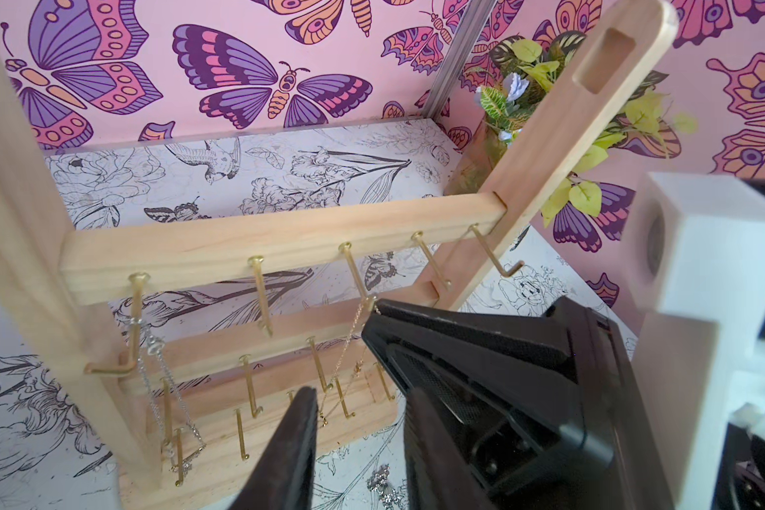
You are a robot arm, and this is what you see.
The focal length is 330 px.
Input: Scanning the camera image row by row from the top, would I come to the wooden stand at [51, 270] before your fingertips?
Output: Yes.
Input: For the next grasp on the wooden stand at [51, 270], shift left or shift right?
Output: Left, as far as I can tell.
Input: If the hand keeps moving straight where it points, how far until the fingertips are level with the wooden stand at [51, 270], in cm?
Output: 2.0 centimetres in the pointing direction.
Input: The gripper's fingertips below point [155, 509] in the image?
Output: No.
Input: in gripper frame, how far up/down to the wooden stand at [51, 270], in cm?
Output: It's 3.0 centimetres up.
